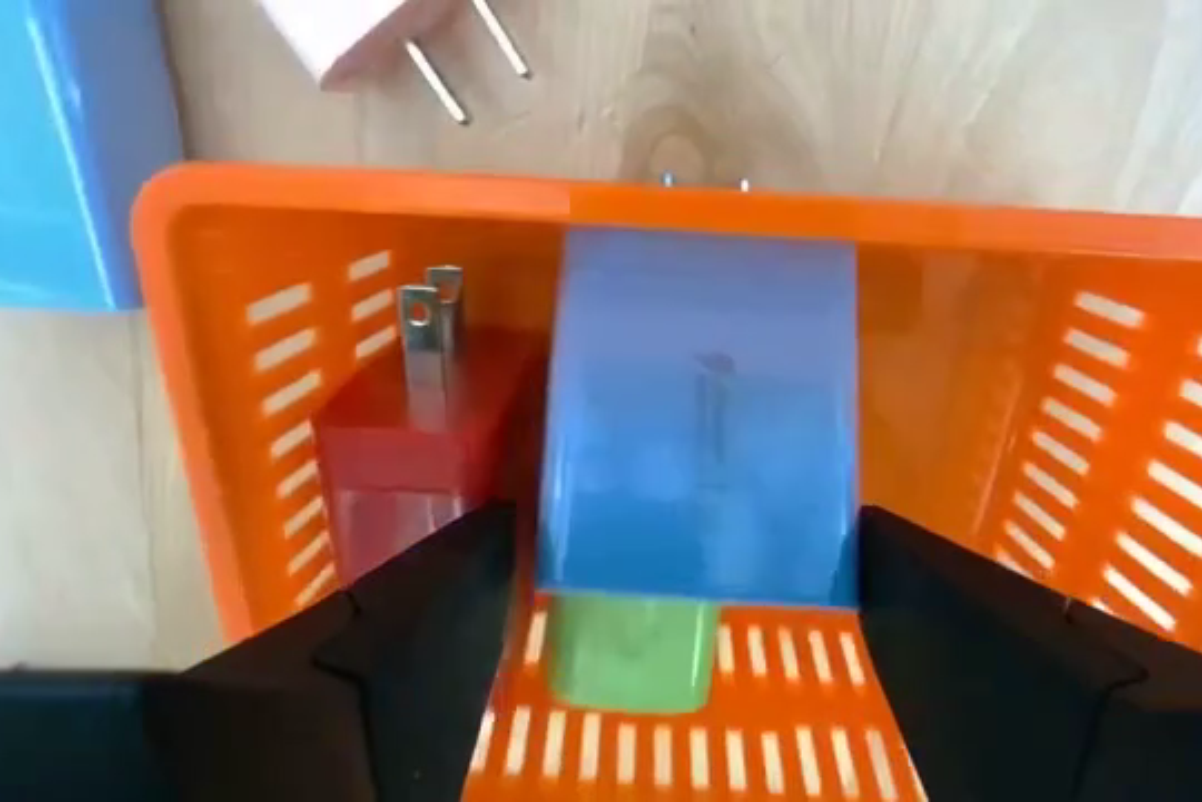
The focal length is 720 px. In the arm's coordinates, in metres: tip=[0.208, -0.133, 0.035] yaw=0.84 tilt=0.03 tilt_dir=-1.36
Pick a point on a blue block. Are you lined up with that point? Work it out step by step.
Blue block: at (702, 404)
Spot straight below the gripper: (678, 534)
Error right in the image ≈ 0.001 m
Error up in the image ≈ 0.024 m
Image right, in the arm's axes = (cos(yaw), sin(yaw)) = (cos(0.84), sin(0.84)) = (0.667, 0.745)
Image up, in the arm's axes = (-sin(yaw), cos(yaw)) = (-0.745, 0.667)
Move = error right × image right + error up × image up = 0.001 × (0.667, 0.745) + 0.024 × (-0.745, 0.667) = (-0.017, 0.017) m
New position = tip + move = (0.208, -0.133) + (-0.017, 0.017) = (0.191, -0.116) m
Distance to move = √((-0.017)² + 0.017²) = 0.024 m
Lined up (within 0.02 m)? 0.024 ≥ 0.02, so no
